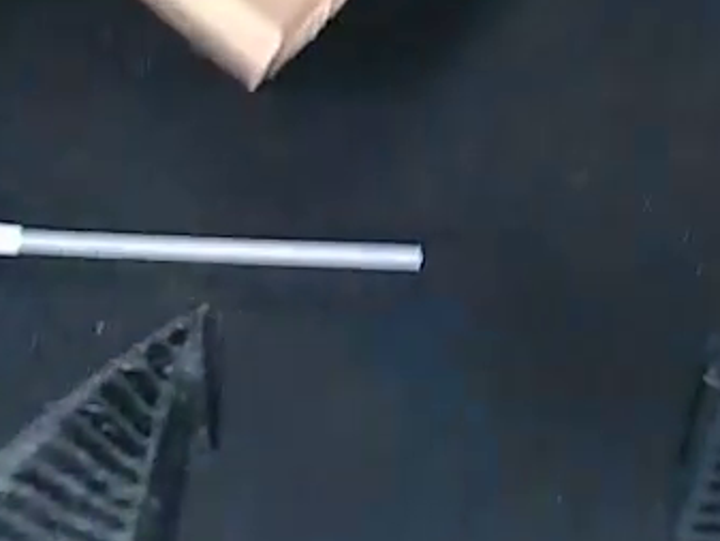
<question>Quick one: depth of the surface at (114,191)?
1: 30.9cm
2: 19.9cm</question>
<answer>2: 19.9cm</answer>
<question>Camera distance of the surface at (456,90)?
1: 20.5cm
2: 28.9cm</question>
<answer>1: 20.5cm</answer>
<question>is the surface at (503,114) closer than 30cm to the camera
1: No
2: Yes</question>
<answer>2: Yes</answer>
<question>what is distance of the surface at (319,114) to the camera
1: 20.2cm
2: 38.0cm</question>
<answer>1: 20.2cm</answer>
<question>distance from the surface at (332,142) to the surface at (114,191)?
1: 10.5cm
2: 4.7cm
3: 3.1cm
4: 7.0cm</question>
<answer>2: 4.7cm</answer>
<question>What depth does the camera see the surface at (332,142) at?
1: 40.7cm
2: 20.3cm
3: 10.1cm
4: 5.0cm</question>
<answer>2: 20.3cm</answer>
